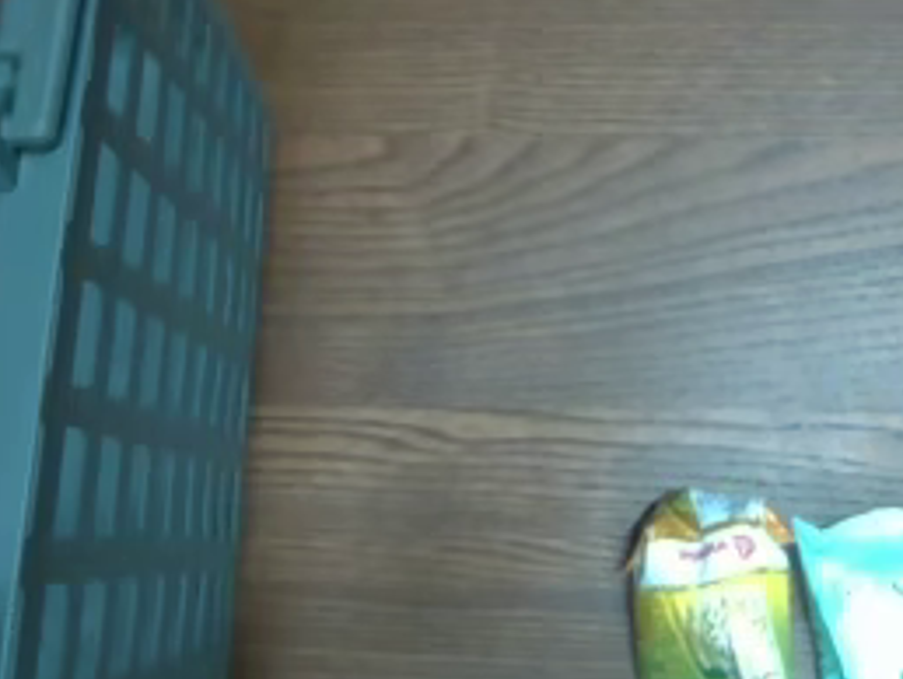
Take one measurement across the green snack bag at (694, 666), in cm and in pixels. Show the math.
Physical span ≈ 5.8 cm
Opposite edges: (638, 671), (791, 660)
Apparent span = √((791 - 638)² + (671 - 660)²) = 153 px
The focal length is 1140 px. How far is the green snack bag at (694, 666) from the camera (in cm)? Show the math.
Depth = focal length × physical span / apparent span = 1140 × 5.8 / 153 = 43.2 cm
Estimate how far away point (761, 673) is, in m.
0.40
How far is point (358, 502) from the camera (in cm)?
47.5
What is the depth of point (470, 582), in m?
0.46
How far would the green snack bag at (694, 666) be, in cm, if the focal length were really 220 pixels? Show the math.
Depth = focal length × physical span / apparent span = 220 × 5.8 / 153 = 8.3 cm
